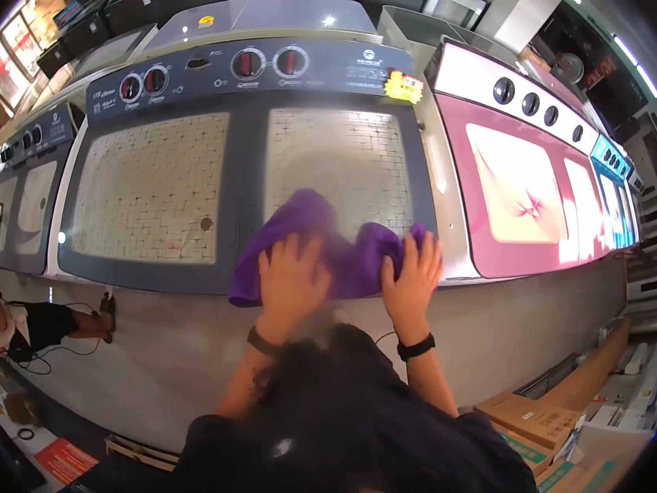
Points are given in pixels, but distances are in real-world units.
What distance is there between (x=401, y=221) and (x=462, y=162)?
0.648ft

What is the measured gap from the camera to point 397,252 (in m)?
0.414

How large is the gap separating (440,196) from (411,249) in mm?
181

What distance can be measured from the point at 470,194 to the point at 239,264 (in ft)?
1.491

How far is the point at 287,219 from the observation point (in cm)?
41.1

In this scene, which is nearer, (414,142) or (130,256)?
(130,256)

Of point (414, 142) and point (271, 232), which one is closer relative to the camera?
point (271, 232)

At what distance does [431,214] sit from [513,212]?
0.704 feet

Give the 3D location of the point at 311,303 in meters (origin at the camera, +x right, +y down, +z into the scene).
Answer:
(-0.025, 0.086, 0.375)

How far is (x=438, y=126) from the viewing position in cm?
49.7

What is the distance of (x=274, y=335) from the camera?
0.352 meters

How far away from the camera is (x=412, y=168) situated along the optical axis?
1.583 ft

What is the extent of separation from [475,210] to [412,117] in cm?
25.2

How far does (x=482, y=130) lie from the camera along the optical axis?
0.480 meters

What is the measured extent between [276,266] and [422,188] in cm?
32.2

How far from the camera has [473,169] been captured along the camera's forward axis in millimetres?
457

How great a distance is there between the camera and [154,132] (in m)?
0.415

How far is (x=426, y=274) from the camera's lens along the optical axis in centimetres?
41.2

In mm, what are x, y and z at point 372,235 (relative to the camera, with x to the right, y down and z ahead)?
(74, -19, 423)

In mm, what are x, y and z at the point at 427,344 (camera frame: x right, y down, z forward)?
(168, 167, 382)
